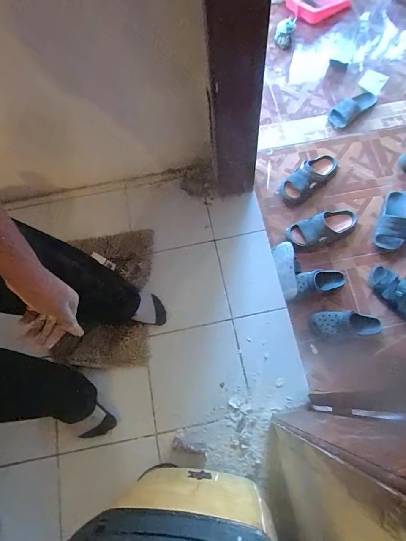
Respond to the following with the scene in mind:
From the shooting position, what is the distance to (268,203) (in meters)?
1.542

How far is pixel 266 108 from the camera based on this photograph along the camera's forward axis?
192.7 cm

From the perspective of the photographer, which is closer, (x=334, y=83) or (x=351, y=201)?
(x=351, y=201)

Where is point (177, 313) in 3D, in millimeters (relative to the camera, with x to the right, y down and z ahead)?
(-88, 149, 1119)

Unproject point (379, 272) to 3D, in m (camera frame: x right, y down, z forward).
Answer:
(0.739, 0.010, 1.331)

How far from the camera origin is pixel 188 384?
1.031m

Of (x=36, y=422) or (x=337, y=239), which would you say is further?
(x=337, y=239)

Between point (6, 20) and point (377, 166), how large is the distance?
1532 mm

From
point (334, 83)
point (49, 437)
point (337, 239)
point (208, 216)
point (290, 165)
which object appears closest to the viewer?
point (49, 437)

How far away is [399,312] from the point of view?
127.4 cm

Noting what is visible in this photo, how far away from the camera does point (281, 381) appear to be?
0.994m

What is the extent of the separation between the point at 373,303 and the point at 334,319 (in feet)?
0.717

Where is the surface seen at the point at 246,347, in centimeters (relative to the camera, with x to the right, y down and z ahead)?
(14.4, 25.4, 104.9)

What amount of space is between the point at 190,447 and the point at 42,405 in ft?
1.484

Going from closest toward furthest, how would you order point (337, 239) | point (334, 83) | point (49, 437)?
point (49, 437) < point (337, 239) < point (334, 83)

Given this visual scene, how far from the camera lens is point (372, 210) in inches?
57.23

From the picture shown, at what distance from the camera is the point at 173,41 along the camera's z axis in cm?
82.6

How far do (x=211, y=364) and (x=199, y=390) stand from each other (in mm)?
90

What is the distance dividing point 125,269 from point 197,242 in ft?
0.928

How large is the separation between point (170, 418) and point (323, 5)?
251.6 cm

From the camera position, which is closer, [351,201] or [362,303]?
[362,303]

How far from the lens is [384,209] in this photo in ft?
4.762

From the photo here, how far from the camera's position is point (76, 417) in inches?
38.03
